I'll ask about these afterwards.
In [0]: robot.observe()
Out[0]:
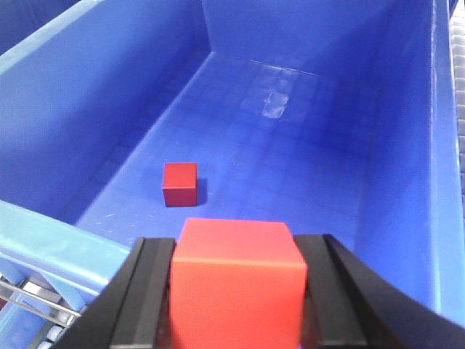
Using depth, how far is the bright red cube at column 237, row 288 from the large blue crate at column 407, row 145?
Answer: 26 cm
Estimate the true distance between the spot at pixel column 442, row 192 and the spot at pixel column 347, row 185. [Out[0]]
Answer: 21 cm
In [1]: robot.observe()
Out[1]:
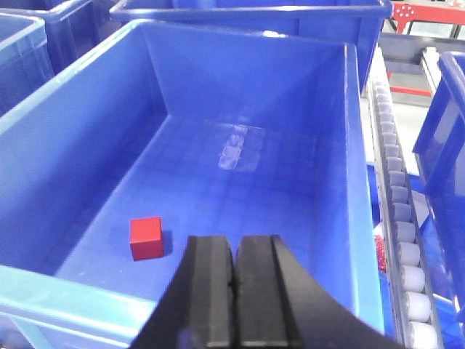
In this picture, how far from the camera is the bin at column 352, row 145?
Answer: 34 cm
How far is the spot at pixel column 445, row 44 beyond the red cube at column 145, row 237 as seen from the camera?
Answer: 59 cm
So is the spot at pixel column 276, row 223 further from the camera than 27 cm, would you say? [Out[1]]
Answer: yes
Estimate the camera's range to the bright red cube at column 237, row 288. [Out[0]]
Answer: 9 cm
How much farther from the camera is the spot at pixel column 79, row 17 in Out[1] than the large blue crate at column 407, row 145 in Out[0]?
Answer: 35 cm
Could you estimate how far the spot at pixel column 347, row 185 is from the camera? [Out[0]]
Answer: 43 cm
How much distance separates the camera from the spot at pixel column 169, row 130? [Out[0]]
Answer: 48 cm
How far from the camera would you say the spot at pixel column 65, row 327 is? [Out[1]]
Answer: 21 cm
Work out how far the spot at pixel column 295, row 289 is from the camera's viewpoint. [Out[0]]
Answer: 9 cm
